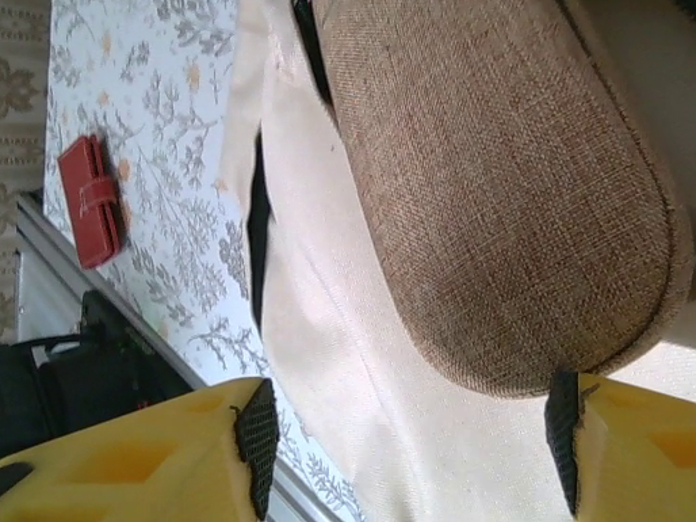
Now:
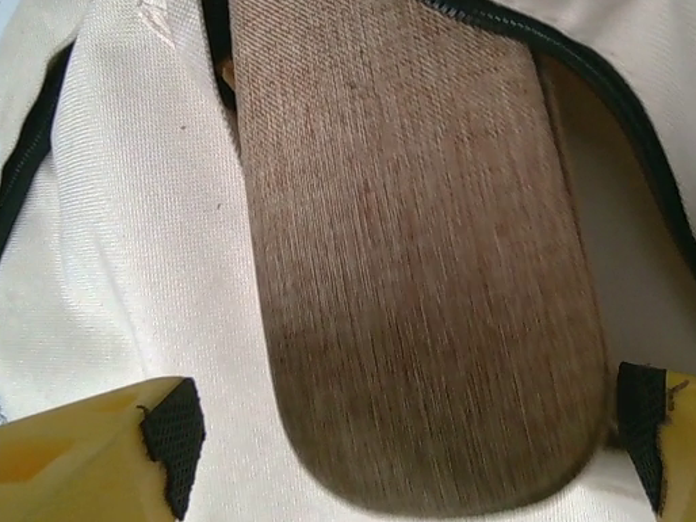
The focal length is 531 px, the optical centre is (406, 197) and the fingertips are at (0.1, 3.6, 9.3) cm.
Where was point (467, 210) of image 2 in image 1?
[484, 99]
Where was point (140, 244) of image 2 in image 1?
[329, 248]
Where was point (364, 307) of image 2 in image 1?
[426, 205]
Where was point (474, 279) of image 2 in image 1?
[502, 152]
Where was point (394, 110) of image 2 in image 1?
[416, 49]
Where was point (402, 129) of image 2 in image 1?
[424, 60]
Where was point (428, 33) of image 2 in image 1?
out of view
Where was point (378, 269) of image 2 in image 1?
[431, 174]
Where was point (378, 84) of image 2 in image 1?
[402, 37]
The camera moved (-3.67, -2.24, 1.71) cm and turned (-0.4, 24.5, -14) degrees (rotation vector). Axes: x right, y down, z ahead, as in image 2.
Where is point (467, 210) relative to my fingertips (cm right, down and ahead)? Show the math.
Same point in image 1: (484, 99)
Lens distortion: small
Without the rotation = (484, 99) rotated by (0.4, -24.5, 14) degrees = (278, 87)
Shift in x = 278 - 467 = -189 px
Pixels from centre = 278 - 406 = -128 px
Depth = (focal length × move right - pixels from centre × move ahead) / shift = (531 × (-3.67) - (-128) × 1.71) / (-189) = (-1948.77 - (-218.88)) / (-189) = -1729.89 / (-189) = 9.2 cm
Right of the camera = (x - centre x) × depth / focal length = (467 - 406) × 9.2 / 531 = 1.1 cm
Down from the camera = (y - centre y) × depth / focal length = (210 - 197) × 9.2 / 531 = 0.2 cm
Offset = (right, down, depth) - fingertips = (1.1, 0.2, 9.2) - (0.1, 3.6, 9.3) = (1.0, -3.4, -0.1) cm
Between the fingers? no
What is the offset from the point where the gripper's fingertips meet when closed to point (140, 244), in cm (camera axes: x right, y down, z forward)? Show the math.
Same point in image 1: (329, 248)
Lens distortion: small
Without the rotation = (329, 248) rotated by (0.4, -24.5, 14) degrees = (55, 198)
Shift in x = 55 - 140 = -85 px
Pixels from centre = 55 - 406 = -351 px
Depth = (focal length × move right - pixels from centre × move ahead) / shift = (531 × (-3.67) - (-351) × 1.71) / (-85) = (-1948.77 - (-600.21)) / (-85) = -1348.56 / (-85) = 15.9 cm
Right of the camera = (x - centre x) × depth / focal length = (140 - 406) × 15.9 / 531 = -8.0 cm
Down from the camera = (y - centre y) × depth / focal length = (244 - 197) × 15.9 / 531 = 1.4 cm
Offset = (right, down, depth) - fingertips = (-8.0, 1.4, 15.9) - (0.1, 3.6, 9.3) = (-8.1, -2.2, 6.6) cm
Between the fingers? no
